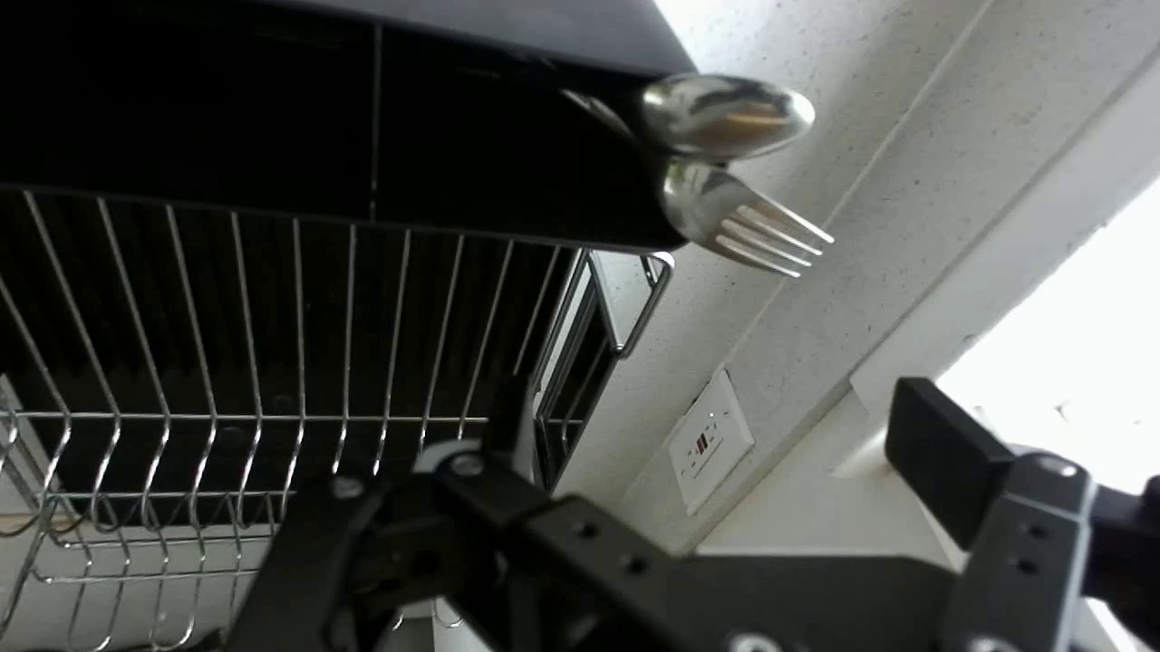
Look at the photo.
### will need to grip the silver fork, how wide is it
2.3 centimetres

### How far off is the wall outlet from whoever took this picture?
60.0 centimetres

### Report the longest visible dimension of the silver fork.
5.4 centimetres

### Tell me how far into the scene the silver fork sits, measured from the camera.
20.1 centimetres

